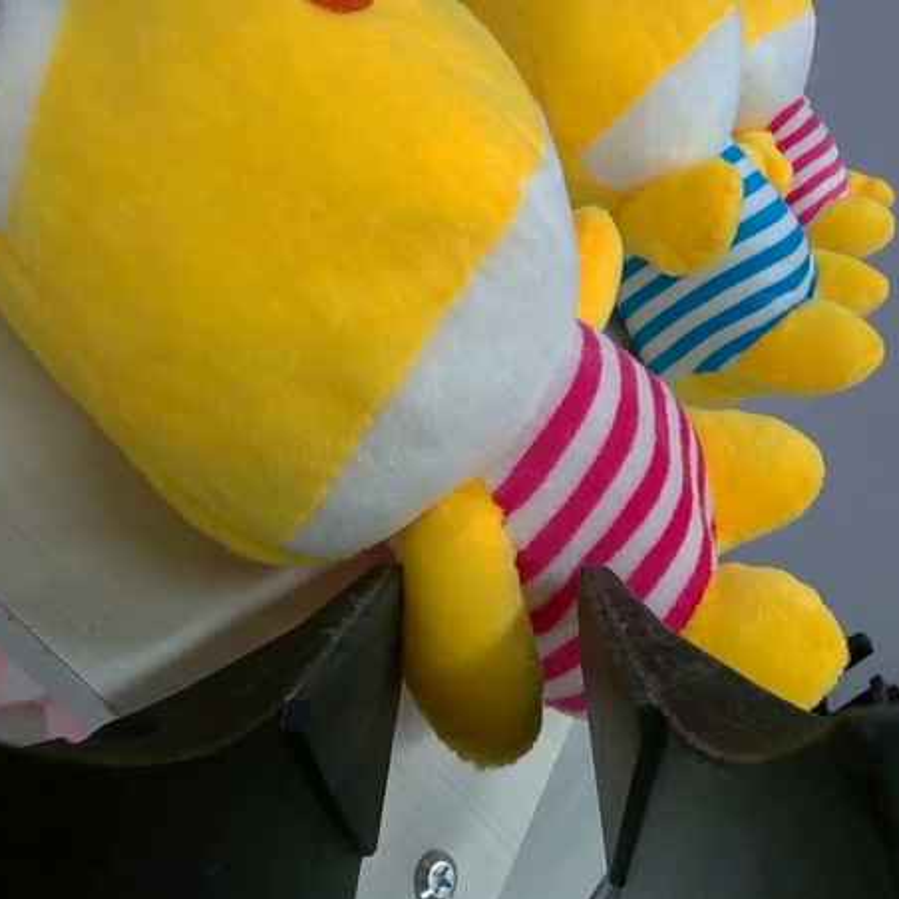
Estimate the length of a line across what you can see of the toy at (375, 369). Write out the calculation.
Real size ≈ 8.1 cm
Edges: (213, 535), (562, 179)
Size in pixels = √((562 − 213)² + (535 − 179)²) = 499 px
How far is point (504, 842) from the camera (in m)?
0.193
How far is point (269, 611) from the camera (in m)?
0.161
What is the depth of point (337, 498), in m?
0.119
